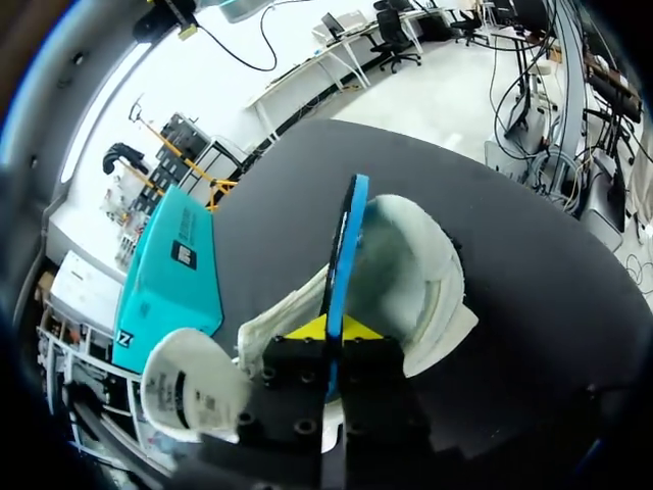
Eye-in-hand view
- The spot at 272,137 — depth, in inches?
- 109.0 inches
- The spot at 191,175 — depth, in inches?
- 93.9 inches
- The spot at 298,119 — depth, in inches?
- 111.0 inches
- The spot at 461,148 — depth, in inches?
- 43.3 inches
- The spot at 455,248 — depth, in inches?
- 6.9 inches
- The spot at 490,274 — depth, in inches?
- 5.8 inches
